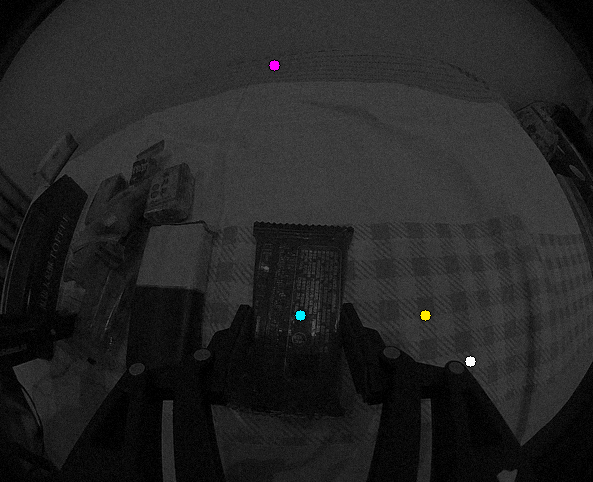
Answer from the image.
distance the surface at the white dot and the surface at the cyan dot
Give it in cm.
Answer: 11.3 centimetres
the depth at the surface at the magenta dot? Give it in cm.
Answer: 28.7 centimetres
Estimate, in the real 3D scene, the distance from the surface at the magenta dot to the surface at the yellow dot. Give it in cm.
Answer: 40.5 centimetres
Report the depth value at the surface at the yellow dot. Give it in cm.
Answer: 11.5 centimetres
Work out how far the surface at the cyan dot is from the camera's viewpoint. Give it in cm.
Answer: 10.4 centimetres
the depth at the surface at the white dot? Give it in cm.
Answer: 9.8 centimetres
